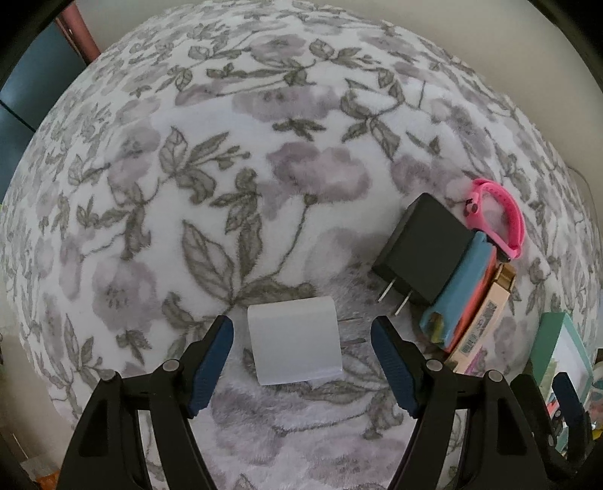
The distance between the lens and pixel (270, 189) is 14.3 centimeters.
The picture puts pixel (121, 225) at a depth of 13.9 centimeters.
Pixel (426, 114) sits 14.5 centimeters from the camera.
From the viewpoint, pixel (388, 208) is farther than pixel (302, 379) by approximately 3.6 centimeters.
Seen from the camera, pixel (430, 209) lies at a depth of 11.3 centimeters.
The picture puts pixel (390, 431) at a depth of 11.9 centimeters.
